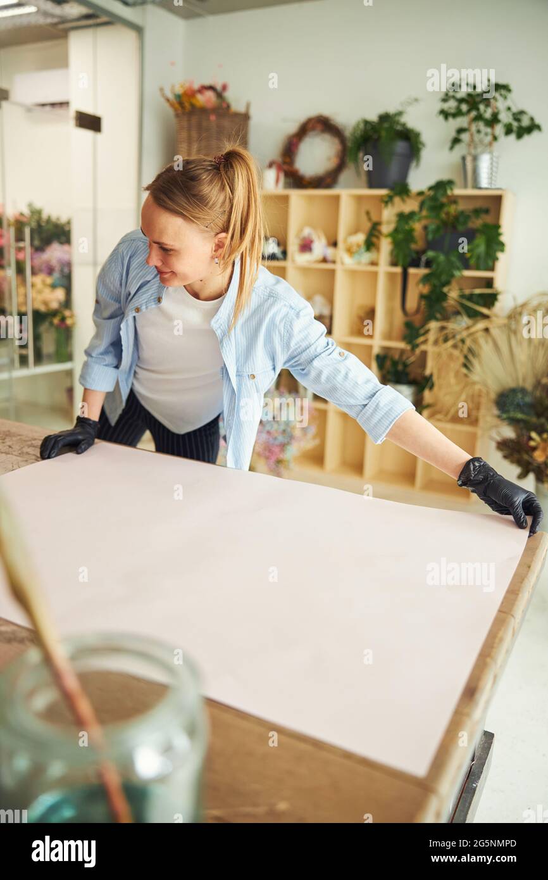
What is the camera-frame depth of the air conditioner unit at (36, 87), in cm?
366.8
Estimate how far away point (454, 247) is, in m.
3.658
